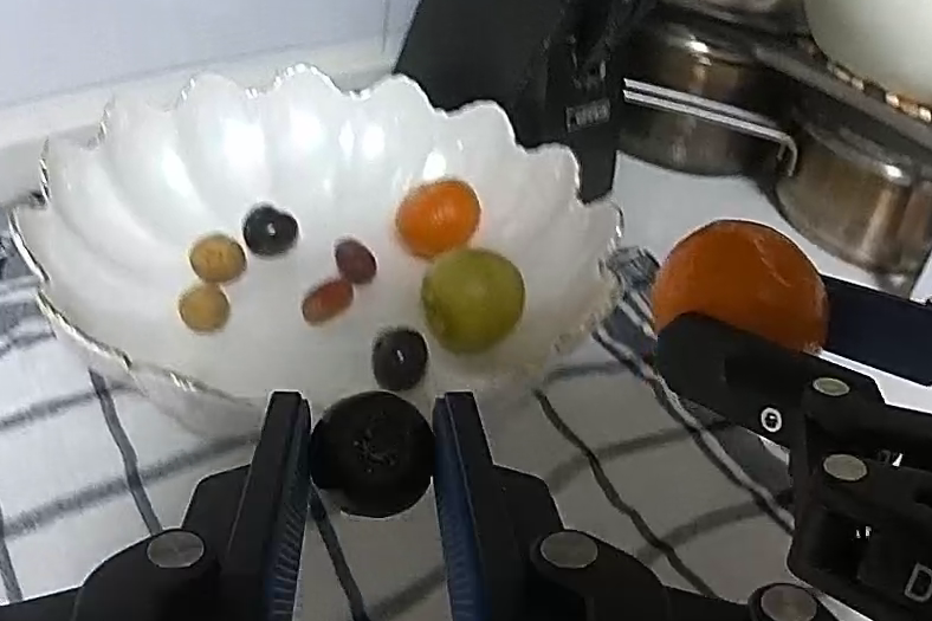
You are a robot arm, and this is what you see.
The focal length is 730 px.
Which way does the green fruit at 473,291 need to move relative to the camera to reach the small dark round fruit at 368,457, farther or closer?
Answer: closer
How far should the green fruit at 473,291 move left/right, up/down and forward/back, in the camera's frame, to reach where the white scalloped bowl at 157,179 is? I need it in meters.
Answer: left by 0.167m, then up by 0.056m, then forward by 0.085m
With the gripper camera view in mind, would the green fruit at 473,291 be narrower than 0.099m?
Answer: yes
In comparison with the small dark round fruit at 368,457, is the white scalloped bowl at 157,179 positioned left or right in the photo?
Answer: left
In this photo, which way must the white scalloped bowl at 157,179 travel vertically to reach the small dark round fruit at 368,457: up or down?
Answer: down
